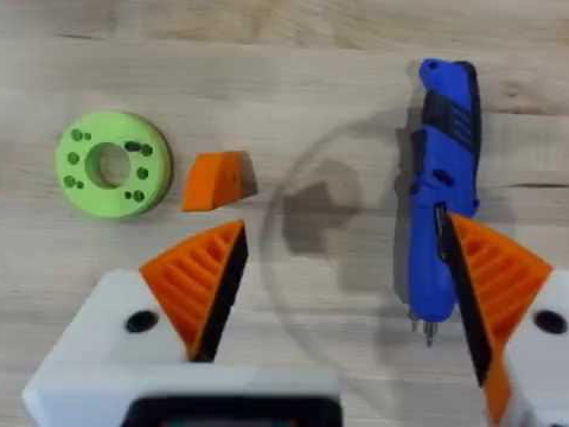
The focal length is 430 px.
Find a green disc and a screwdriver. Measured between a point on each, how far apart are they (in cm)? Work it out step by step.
Green disc: at (106, 128), depth ~ 35.0 cm
Screwdriver: at (445, 140), depth ~ 33.0 cm
Gap in the image plane ~ 26.9 cm
Depth gap = 35.0 - 33.0 = 2.0 cm
Total distance = sqrt(gap in the image plane**2 + depth gap**2) = sqrt(26.9**2 + 2.0**2) = 27.0 cm
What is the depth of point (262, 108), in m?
0.37
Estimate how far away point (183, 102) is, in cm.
36.6
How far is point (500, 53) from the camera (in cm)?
35.9
